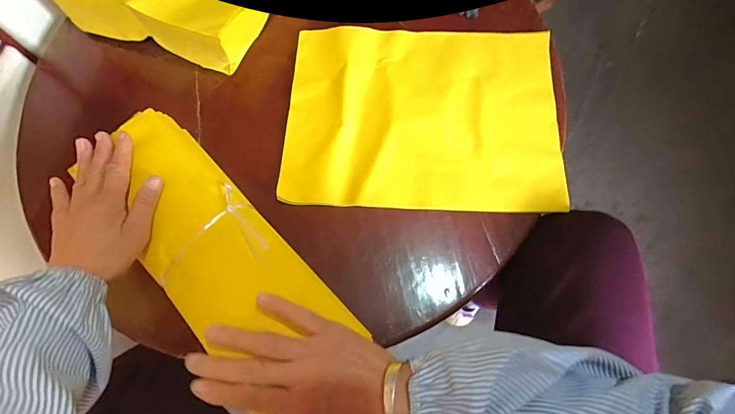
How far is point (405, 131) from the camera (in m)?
0.478
